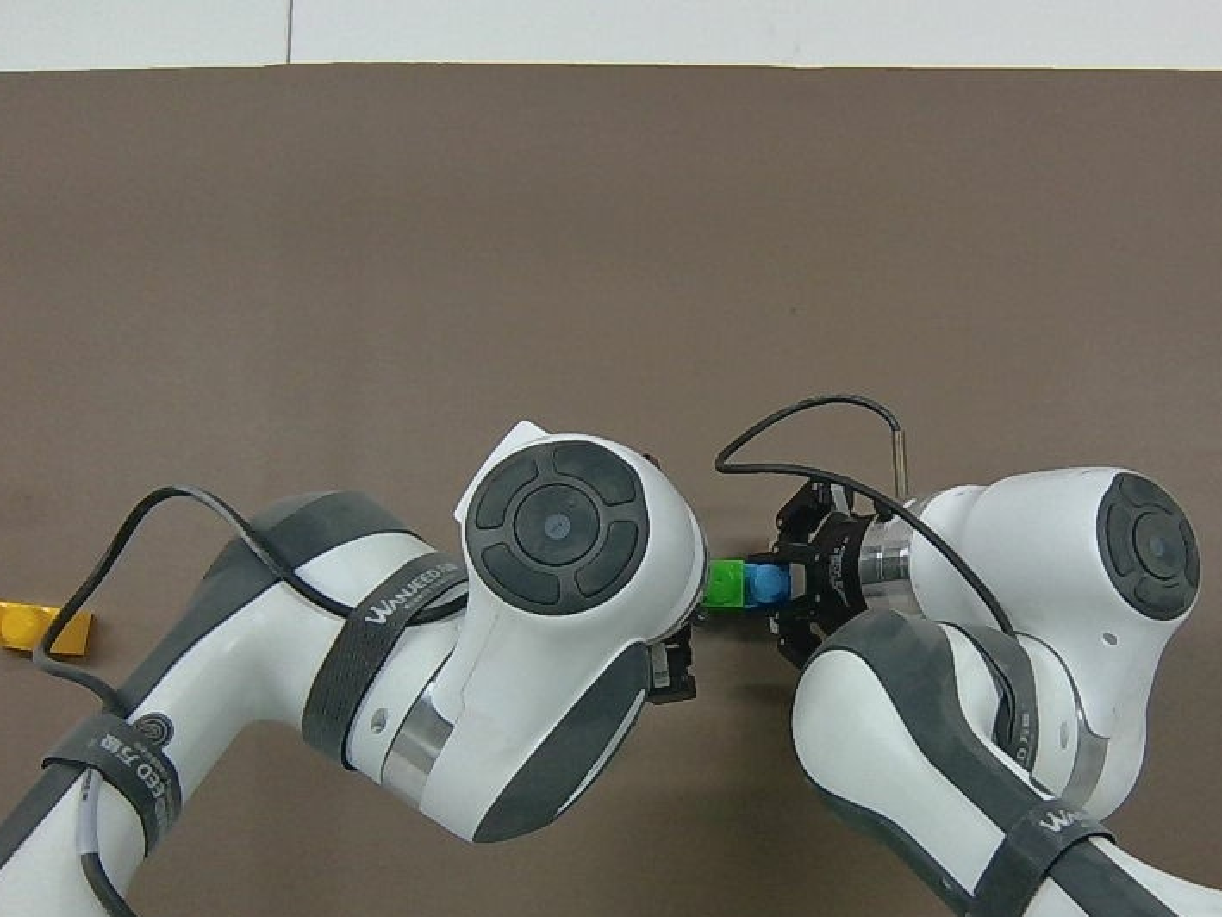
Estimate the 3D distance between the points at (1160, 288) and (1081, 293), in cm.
6.0
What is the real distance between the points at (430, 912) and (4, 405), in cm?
49.1
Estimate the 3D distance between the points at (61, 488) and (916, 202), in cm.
66.6
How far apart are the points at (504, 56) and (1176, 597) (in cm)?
66.5
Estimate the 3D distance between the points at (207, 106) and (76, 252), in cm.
14.8
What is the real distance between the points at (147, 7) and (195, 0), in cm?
4.0
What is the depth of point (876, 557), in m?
0.65
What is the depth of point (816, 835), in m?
0.84
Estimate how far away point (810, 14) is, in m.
0.91
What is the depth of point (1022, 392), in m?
0.88
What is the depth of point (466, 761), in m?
0.47
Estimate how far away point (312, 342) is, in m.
0.88
